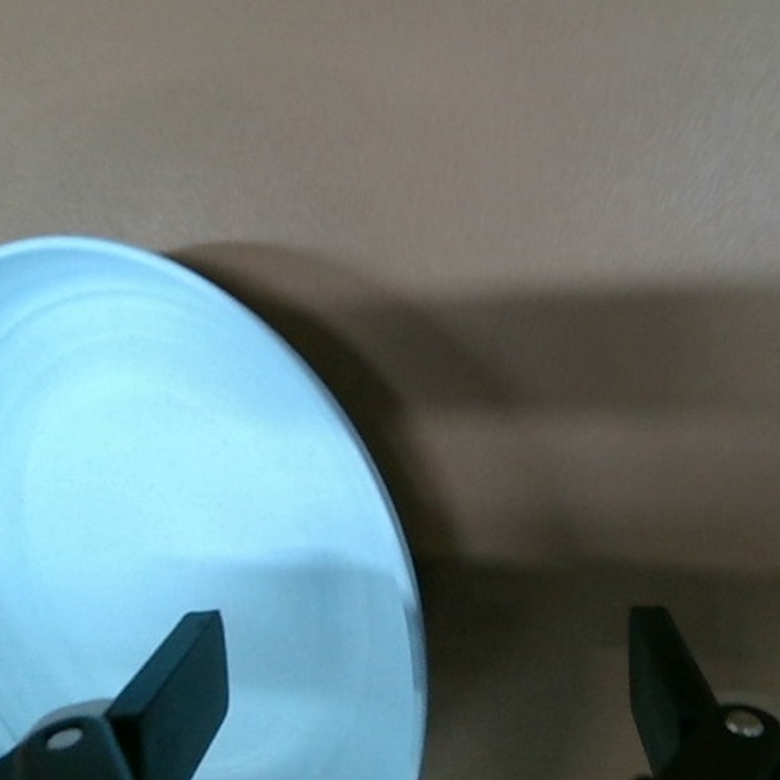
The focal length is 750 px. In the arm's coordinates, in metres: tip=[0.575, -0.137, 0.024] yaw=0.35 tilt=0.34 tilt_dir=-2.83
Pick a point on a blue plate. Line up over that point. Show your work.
Blue plate: pixel (107, 508)
Where the gripper would land: (474, 574)
Error right in the image ≈ -0.115 m
Error up in the image ≈ 0.008 m
Image right, in the arm's axes = (cos(yaw), sin(yaw)) = (cos(0.35), sin(0.35)) = (0.939, 0.343)
Image up, in the arm's axes = (-sin(yaw), cos(yaw)) = (-0.343, 0.939)
Move = error right × image right + error up × image up = -0.115 × (0.939, 0.343) + 0.008 × (-0.343, 0.939) = (-0.111, -0.032) m
Goal = tip + move = (0.575, -0.137) + (-0.111, -0.032) = (0.464, -0.169) m
Distance to move = √((-0.111)² + (-0.032)²) = 0.116 m
Lined up already (within 0.02 m)? 0.116 ≥ 0.02, so no
